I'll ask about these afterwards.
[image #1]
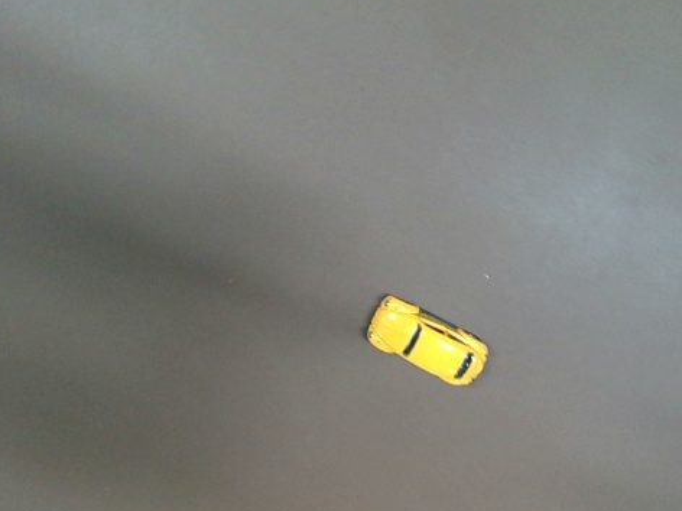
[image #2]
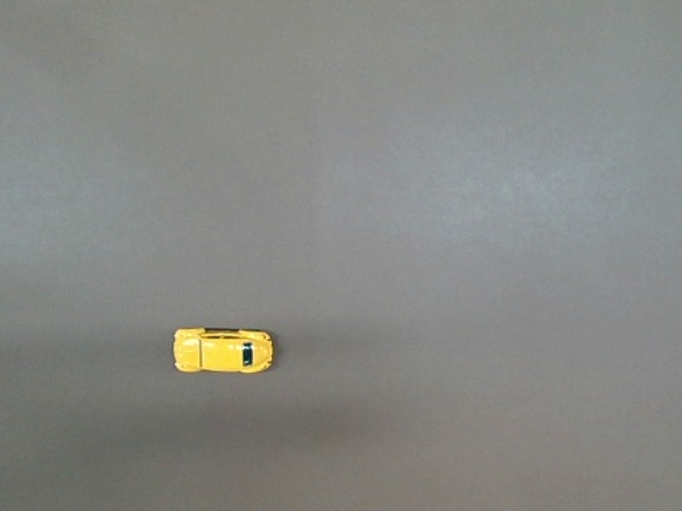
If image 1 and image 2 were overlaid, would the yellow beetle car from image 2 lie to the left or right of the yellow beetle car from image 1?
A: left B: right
A

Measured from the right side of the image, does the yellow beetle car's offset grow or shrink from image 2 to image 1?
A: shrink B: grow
A

